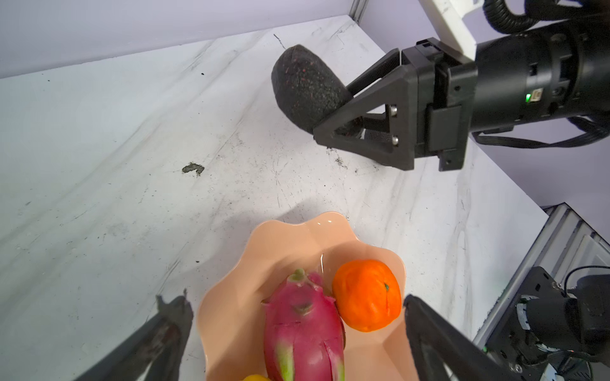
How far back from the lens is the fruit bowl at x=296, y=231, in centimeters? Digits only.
28.0
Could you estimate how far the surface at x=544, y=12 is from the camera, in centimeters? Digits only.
13.2
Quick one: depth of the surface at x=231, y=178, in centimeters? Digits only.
34.5
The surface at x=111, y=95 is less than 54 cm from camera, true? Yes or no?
Yes
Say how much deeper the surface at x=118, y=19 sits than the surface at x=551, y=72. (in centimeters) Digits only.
26.0
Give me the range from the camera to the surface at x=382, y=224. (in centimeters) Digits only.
36.7
